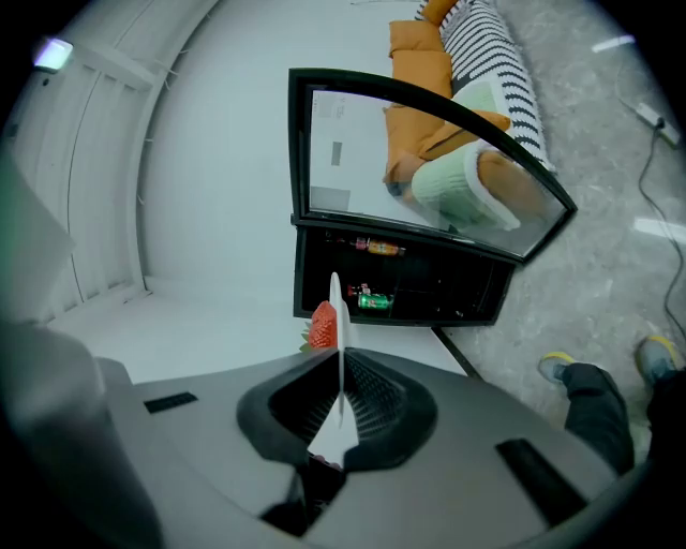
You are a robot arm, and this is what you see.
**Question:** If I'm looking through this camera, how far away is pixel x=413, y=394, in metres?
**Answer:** Measured from the camera, pixel x=413, y=394 is 0.054 m away.

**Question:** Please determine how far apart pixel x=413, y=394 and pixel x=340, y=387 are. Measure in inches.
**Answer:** Straight-line distance, pixel x=413, y=394 to pixel x=340, y=387: 2.6 in.

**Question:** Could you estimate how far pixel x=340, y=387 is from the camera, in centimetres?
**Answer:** In this image, the depth of pixel x=340, y=387 is roughly 10.1 cm.

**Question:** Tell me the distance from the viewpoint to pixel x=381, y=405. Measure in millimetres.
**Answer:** Along the camera's viewing axis, pixel x=381, y=405 is 68 mm out.

